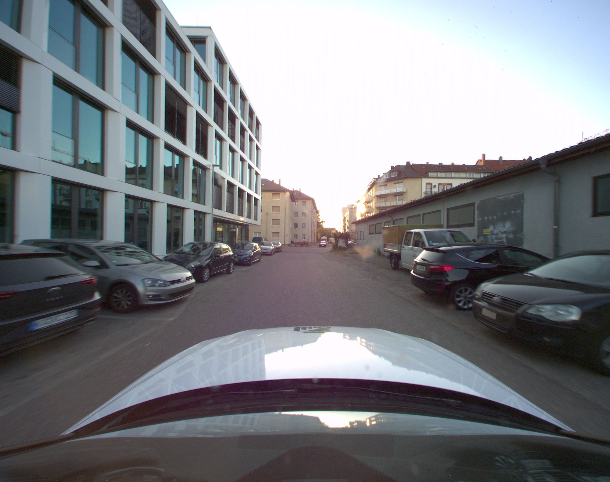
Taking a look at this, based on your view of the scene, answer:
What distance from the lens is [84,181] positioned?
8.51m

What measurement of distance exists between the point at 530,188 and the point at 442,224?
324 centimetres

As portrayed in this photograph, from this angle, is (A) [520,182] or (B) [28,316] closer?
(B) [28,316]

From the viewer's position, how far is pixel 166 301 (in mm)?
5148

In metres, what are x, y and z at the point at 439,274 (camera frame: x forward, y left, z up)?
(5.34, -3.06, -0.80)

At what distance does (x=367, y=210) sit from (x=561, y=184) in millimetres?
56360

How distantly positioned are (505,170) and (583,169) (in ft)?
6.09

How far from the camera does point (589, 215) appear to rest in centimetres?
591

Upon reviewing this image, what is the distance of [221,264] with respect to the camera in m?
9.90

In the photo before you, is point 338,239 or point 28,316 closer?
point 28,316

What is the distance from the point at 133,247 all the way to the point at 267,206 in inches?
1718

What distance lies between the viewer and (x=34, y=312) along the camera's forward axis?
2842mm

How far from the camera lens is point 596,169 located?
5.81 m

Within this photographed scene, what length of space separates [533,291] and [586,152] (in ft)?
18.0

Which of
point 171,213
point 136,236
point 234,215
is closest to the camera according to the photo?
point 136,236

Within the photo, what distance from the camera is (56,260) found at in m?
3.40

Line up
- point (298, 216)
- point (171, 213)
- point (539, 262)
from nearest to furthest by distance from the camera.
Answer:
point (539, 262), point (171, 213), point (298, 216)

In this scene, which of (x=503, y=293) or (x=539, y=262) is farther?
(x=539, y=262)

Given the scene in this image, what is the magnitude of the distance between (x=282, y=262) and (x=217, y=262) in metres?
7.57

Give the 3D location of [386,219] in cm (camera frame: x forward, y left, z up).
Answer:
(2009, -681, 171)

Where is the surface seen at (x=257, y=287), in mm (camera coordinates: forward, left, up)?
(7590, 1724, -1580)

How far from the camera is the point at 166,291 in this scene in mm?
5142

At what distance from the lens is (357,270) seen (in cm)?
1165
